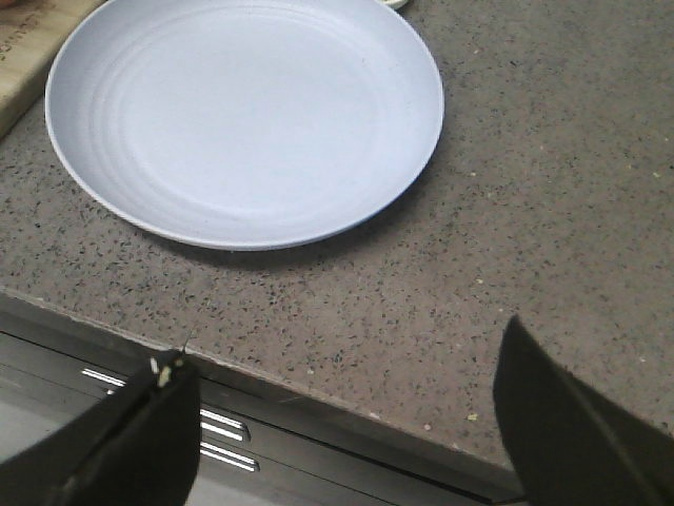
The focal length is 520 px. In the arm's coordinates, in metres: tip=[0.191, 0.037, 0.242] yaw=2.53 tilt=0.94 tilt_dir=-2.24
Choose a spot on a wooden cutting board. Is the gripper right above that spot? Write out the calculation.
Wooden cutting board: at (36, 26)
Going straight down, the gripper lands at: (323, 481)
Gap right in the image ≈ -0.186 m
Gap up in the image ≈ 0.262 m
Image right, in the arm's axes = (cos(yaw), sin(yaw)) = (cos(2.53), sin(2.53)) = (-0.819, 0.574)
Image up, in the arm's axes = (-sin(yaw), cos(yaw)) = (-0.574, -0.819)
Move = gap right × image right + gap up × image up = -0.186 × (-0.819, 0.574) + 0.262 × (-0.574, -0.819) = (0.002, -0.321) m
New position = tip + move = (0.191, 0.037) + (0.002, -0.321) = (0.193, -0.284) m
Distance to move = √(0.002² + (-0.321)²) = 0.321 m
Lined up (within 0.02 m)? 0.321 ≥ 0.02, so no
